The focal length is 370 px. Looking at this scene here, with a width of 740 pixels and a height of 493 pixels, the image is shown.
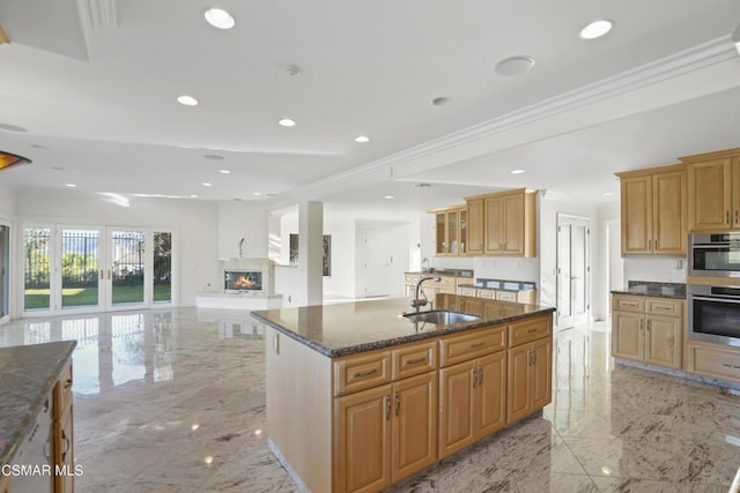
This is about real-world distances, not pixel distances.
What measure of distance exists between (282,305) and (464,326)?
266 inches

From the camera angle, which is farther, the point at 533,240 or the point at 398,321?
the point at 533,240

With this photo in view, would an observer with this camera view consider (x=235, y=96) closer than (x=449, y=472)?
No

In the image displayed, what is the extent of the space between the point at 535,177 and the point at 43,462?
5.17m

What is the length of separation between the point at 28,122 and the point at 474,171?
4556mm

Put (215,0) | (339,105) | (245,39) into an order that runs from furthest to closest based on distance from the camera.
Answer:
(339,105)
(245,39)
(215,0)

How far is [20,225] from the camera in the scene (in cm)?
734

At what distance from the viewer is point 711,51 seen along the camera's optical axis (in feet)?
6.77

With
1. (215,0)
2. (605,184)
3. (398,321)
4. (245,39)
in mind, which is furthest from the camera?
(605,184)

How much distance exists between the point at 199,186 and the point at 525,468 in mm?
6430

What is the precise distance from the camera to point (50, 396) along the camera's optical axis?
152 centimetres

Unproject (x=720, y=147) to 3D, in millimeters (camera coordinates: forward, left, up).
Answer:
(3514, -3311, 938)

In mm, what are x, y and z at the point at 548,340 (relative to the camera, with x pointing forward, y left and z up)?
(3078, -1477, -774)

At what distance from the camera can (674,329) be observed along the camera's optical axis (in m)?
4.10

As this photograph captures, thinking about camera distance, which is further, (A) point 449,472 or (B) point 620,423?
(B) point 620,423

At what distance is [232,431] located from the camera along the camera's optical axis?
9.24 ft

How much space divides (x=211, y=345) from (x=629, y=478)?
4907 millimetres

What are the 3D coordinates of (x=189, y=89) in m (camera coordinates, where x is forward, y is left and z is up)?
(2.73, 1.33, 1.15)

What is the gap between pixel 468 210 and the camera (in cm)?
678

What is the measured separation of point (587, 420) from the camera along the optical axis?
304 centimetres

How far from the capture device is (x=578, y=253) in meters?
6.80

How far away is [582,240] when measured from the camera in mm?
6883

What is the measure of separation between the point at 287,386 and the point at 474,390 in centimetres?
122
